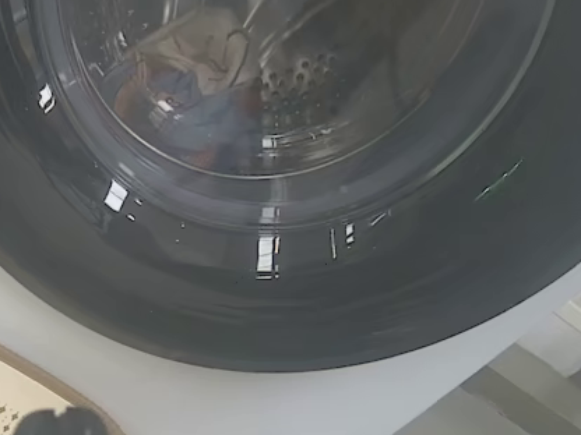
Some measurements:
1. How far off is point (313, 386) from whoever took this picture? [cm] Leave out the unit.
55.2
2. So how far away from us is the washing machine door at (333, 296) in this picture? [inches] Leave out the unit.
18.7
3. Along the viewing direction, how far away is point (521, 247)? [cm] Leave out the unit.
45.7
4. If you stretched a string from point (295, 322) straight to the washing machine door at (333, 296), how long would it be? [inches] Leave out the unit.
1.2
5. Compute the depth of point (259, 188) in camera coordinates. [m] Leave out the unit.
0.508
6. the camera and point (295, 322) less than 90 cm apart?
Yes
